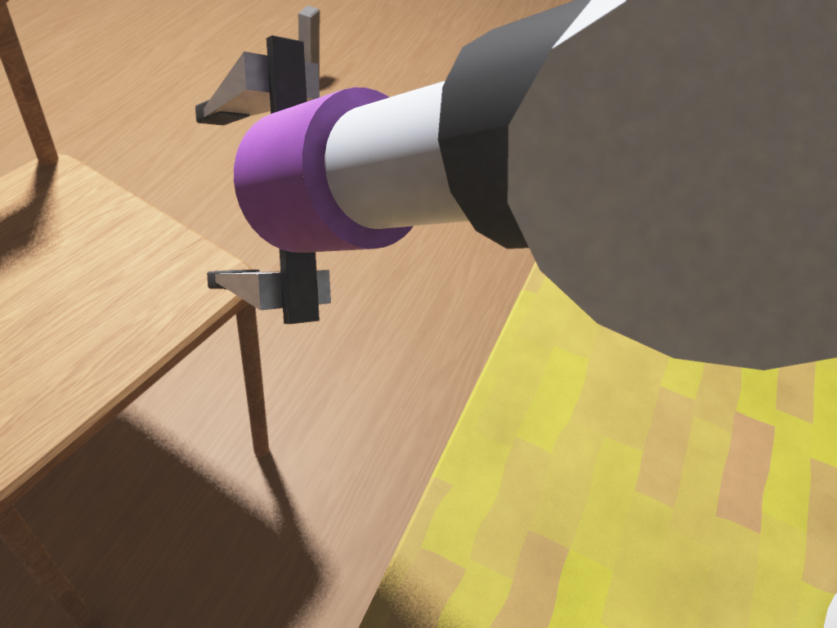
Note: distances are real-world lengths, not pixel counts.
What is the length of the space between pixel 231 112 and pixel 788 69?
0.896 ft

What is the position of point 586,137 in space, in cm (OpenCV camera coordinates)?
(3.2, -3.4, 13.5)

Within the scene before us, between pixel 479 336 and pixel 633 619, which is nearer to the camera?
pixel 633 619

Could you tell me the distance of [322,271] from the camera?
32.0 cm

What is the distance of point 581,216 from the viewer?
0.486ft

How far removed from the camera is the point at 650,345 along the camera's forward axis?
0.534ft

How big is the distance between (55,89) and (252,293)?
193.5 centimetres

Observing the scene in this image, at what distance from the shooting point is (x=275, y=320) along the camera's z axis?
4.875 feet

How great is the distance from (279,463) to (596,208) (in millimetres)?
1205

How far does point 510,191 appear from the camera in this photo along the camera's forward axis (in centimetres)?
15.2

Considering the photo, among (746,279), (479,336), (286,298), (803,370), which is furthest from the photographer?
(479,336)

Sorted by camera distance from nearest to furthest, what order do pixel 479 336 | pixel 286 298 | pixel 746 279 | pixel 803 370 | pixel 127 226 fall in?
pixel 746 279, pixel 286 298, pixel 803 370, pixel 127 226, pixel 479 336

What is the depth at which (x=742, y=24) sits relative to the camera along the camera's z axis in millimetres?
110

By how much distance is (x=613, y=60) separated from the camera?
12.3 cm

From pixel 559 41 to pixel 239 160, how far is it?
7.08 inches

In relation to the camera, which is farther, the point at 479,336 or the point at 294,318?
the point at 479,336

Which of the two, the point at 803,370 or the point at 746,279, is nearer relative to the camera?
the point at 746,279

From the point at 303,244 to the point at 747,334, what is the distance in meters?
0.177

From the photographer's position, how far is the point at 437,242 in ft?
5.557

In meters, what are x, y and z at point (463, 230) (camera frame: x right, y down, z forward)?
(0.111, -0.205, 1.732)

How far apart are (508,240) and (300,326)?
1.310 metres

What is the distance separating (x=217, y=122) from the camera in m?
0.350

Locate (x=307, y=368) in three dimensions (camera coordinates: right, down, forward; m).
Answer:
(-0.222, 0.109, 1.418)
